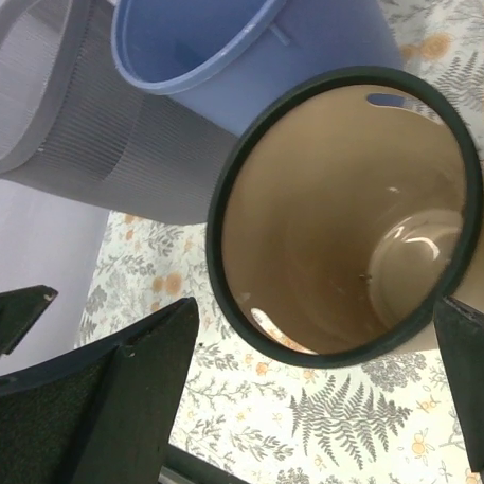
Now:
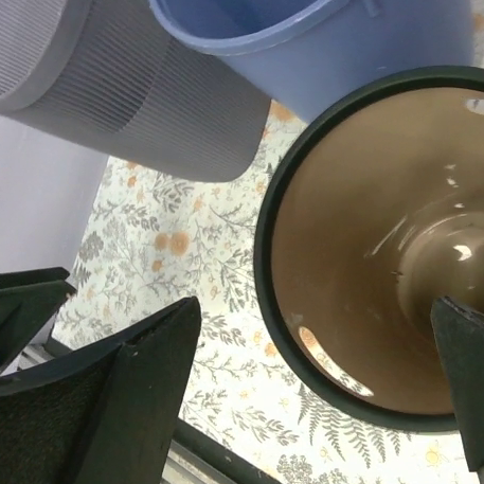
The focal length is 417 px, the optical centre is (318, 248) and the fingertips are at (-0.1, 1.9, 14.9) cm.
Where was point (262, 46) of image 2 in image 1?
[200, 80]
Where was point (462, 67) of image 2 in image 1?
[360, 66]
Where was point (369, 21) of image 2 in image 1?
[284, 50]
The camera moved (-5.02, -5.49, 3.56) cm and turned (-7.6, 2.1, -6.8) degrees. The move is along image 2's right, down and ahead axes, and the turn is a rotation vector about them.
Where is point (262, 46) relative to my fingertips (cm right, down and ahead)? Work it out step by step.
Match in image 1: (200, 80)
Lens distortion: small
With the camera's turn undone = (200, 80) rotated by (7.6, -2.1, 6.8) degrees = (200, -6)
Parallax in x = 200 - 262 = -62 px
Pixels from centre = 200 - 318 = -118 px
Depth = (focal length · move right - pixels from centre · move ahead) / parallax = (417 · (-5.02) - (-118) · 3.56) / (-62) = (-2093.34 - (-420.08)) / (-62) = -1673.26 / (-62) = 27.0 cm
Right of the camera ≈ -3.7 cm
Down from the camera ≈ -13.2 cm
Offset = (right, down, depth) - fingertips = (-3.7, -13.2, 27.0) - (-0.1, 1.9, 14.9) = (-3.6, -15.1, 12.1) cm
Would the fingertips close on that exact spot? no
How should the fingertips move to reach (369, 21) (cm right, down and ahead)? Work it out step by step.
Match in image 1: (284, 50)
Lens distortion: small
With the camera's turn undone = (284, 50) rotated by (7.6, -2.1, 6.8) degrees = (294, -27)
Parallax in x = 294 - 369 = -75 px
Pixels from centre = 294 - 318 = -24 px
Depth = (focal length · move right - pixels from centre · move ahead) / parallax = (417 · (-5.02) - (-24) · 3.56) / (-75) = (-2093.34 - (-85.44)) / (-75) = -2007.9 / (-75) = 26.8 cm
Right of the camera ≈ 3.3 cm
Down from the camera ≈ -14.8 cm
Offset = (right, down, depth) - fingertips = (3.3, -14.8, 26.8) - (-0.1, 1.9, 14.9) = (3.4, -16.7, 11.9) cm
Would the fingertips close on that exact spot? no
